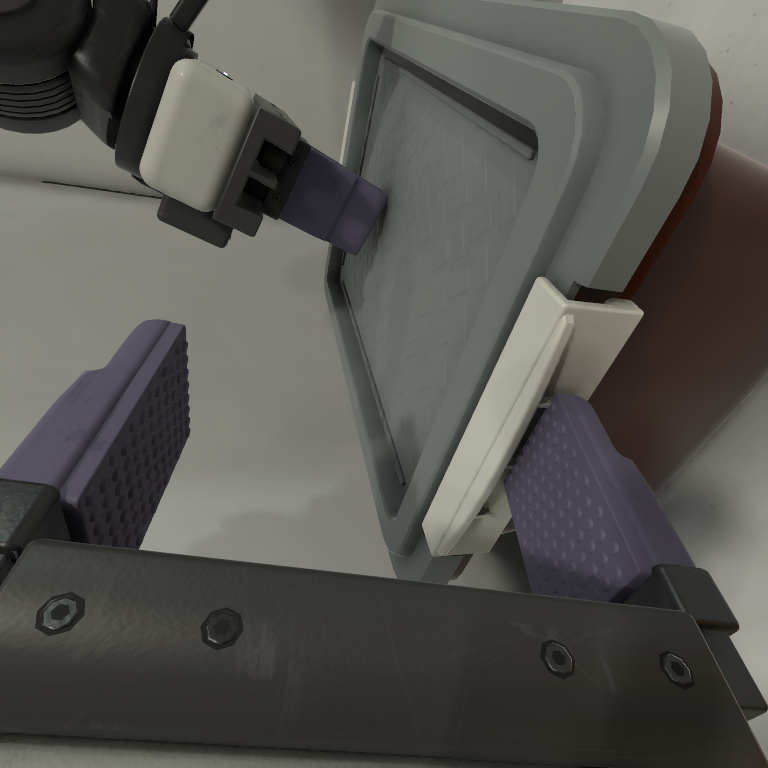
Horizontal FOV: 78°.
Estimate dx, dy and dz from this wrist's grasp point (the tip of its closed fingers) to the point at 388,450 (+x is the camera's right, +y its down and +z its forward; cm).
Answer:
(0.7, 2.7, 11.9)

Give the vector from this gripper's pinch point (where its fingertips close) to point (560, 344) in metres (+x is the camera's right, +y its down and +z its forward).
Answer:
(0.047, -0.018, -0.017)

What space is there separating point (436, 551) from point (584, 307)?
0.104 m

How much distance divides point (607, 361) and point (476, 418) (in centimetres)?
4.1

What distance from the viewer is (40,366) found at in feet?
1.307

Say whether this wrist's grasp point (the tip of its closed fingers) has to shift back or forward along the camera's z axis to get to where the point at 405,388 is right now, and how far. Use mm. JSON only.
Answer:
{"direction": "forward", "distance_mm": 100}

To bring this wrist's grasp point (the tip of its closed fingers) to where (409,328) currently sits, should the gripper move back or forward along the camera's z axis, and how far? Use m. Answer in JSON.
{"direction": "forward", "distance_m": 0.098}

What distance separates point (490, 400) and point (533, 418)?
0.013m

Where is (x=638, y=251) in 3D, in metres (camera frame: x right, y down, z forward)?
(0.058, -0.030, 0.107)

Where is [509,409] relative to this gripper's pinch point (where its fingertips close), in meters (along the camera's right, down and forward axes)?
(0.039, -0.001, -0.001)

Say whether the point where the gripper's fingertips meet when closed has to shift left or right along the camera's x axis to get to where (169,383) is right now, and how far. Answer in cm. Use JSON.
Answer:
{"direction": "left", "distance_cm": 4.3}

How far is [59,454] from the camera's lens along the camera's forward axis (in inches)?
3.00

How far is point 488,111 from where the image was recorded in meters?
0.163

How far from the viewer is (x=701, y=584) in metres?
0.084

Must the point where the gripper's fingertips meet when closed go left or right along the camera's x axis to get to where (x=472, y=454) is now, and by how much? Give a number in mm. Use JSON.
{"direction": "right", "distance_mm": 32}

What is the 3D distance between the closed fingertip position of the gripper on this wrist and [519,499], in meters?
0.051

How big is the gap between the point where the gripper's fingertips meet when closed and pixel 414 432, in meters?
0.090

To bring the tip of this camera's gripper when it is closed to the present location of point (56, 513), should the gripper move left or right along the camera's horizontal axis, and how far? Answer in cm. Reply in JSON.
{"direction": "left", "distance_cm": 4.5}

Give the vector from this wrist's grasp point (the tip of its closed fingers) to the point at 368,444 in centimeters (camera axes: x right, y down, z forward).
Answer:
(-0.4, 2.4, 12.3)

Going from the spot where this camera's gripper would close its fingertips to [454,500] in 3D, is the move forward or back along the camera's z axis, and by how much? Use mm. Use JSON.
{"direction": "forward", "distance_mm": 27}
